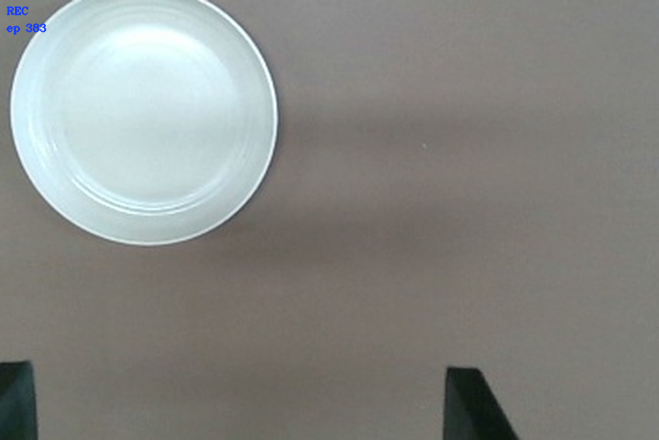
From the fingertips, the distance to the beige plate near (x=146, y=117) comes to 39.5 centimetres.
